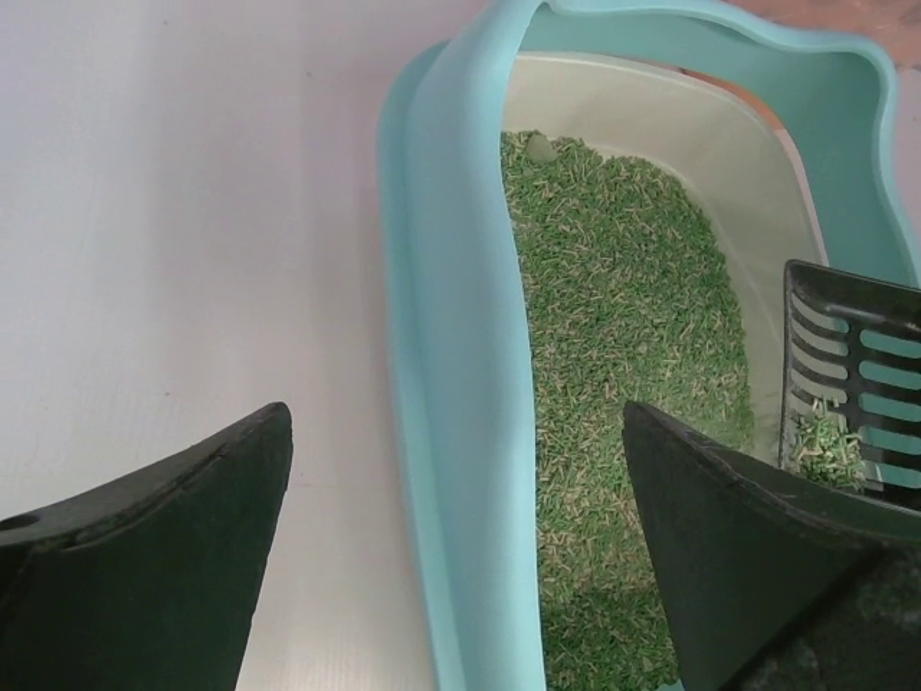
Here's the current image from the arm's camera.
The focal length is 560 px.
how far forward along the gripper's axis is the black slotted scoop relative to the finger tips
Use centimetres.
8.1 cm
Can you see if the black slotted scoop is left of the fingertips?
No
The litter box at pixel (577,82) — how far ahead of the fingertips along the approach axis? Use centimetres.
29.3 cm
How much do the fingers need to go left or right to get in line with the litter box at pixel (577,82)? Use centimetres.
Right by 8.0 cm
